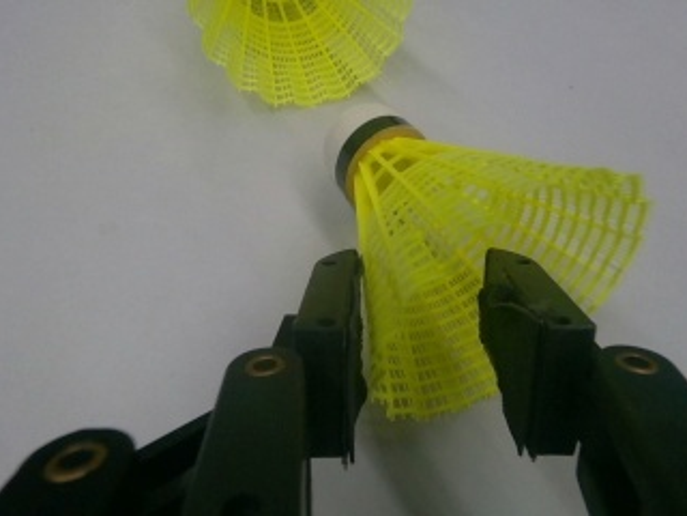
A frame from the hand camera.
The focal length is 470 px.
Say the depth of point (460, 138).
A. 6.0cm
B. 15.6cm
C. 25.1cm
D. 9.7cm
B
Guess how far point (557, 484) is from the lens.
A. 10.3cm
B. 21.7cm
A
So which is further, point (576, 379) or point (372, 287)?
A. point (576, 379)
B. point (372, 287)
B
What distance is there between point (421, 409) and point (117, 325)?
A. 12.6cm
B. 7.8cm
B
How far into the scene is point (256, 295), counting from the camera?
A. 43.1cm
B. 12.6cm
C. 23.3cm
B
